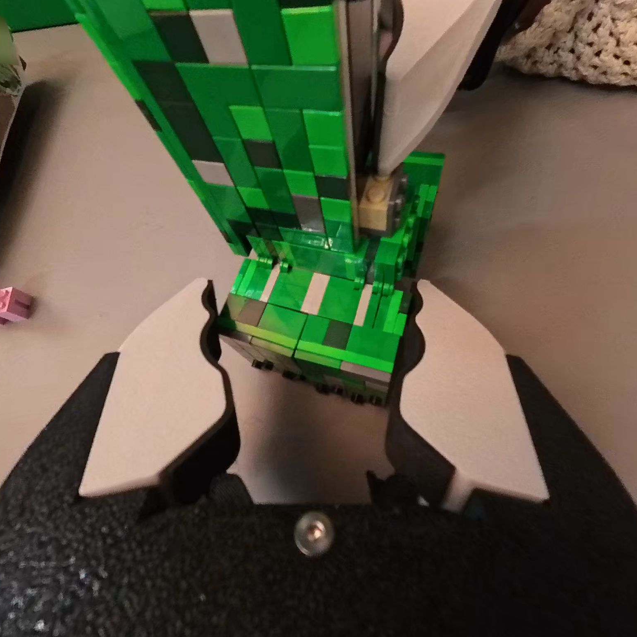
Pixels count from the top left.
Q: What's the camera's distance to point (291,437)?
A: 0.149 metres
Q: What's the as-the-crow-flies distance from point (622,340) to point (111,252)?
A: 0.272 metres
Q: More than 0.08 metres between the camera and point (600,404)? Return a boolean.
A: true
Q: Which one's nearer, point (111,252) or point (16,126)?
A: point (111,252)
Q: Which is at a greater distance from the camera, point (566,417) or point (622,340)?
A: point (622,340)
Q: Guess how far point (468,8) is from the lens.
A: 0.078 metres
